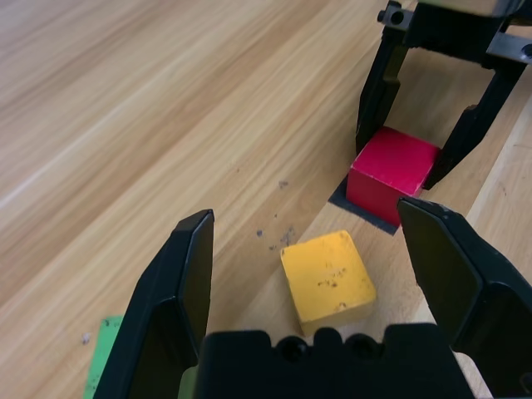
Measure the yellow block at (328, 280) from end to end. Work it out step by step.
True size ≈ 4.3 cm
Edges: (313, 239), (342, 319)
Apparent size = √((342 − 313)² + (319 − 239)²) = 85 px
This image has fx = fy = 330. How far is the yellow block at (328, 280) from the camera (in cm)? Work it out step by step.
Distance from the camera = focal length × true size / apparent size = 330 × 4.3 / 85 = 16.7 cm
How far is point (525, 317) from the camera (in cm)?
6.9
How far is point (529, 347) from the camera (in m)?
0.069
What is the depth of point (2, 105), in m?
0.332
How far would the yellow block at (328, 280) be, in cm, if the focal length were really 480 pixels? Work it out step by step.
Distance from the camera = focal length × true size / apparent size = 480 × 4.3 / 85 = 24.3 cm
